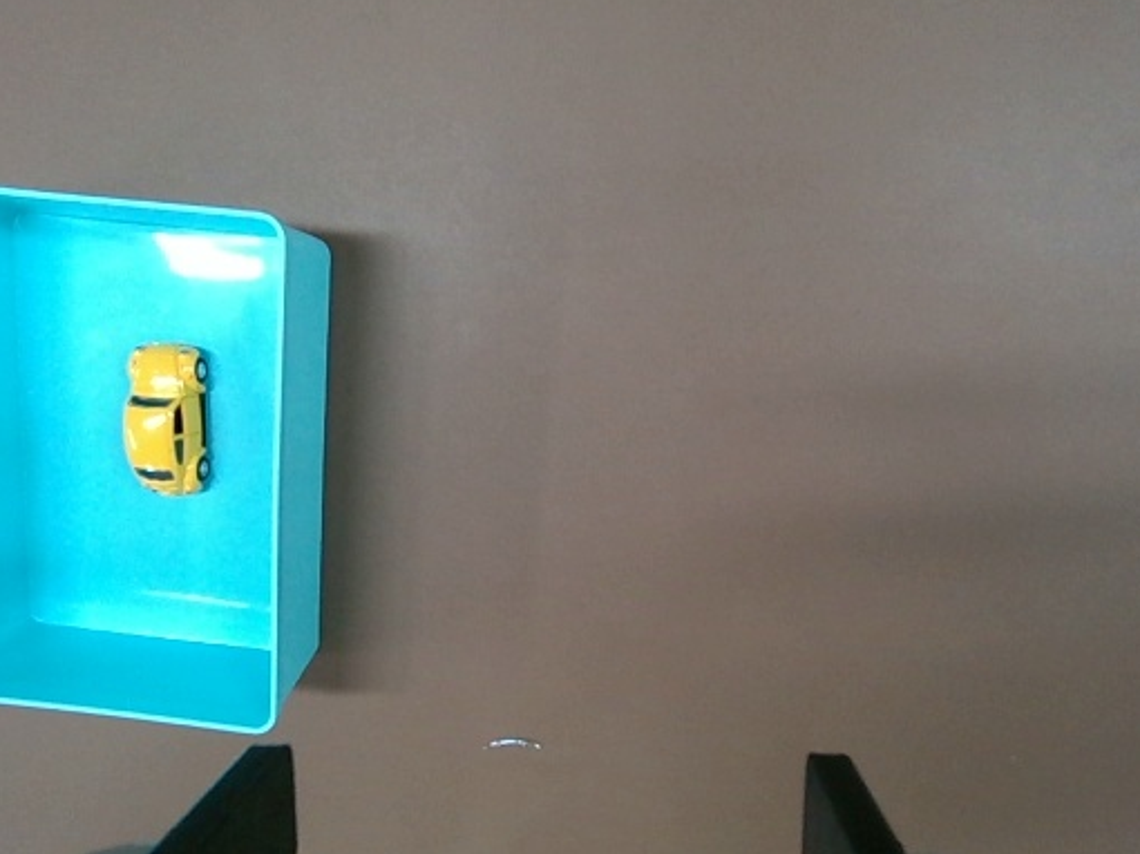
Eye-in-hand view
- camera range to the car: 0.58 meters.
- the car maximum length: 0.10 meters.
